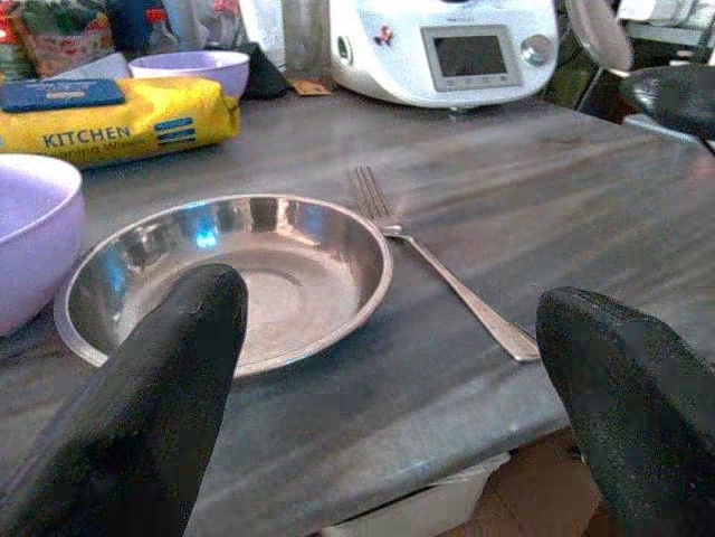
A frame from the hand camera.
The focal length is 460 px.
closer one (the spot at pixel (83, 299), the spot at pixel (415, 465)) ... the spot at pixel (415, 465)
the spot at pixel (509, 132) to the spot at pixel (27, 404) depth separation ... 31 cm
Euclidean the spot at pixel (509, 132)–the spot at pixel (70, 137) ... 42 cm
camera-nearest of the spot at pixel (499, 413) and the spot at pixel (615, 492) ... the spot at pixel (615, 492)
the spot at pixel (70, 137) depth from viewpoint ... 35 cm
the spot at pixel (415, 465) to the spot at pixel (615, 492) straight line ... 11 cm
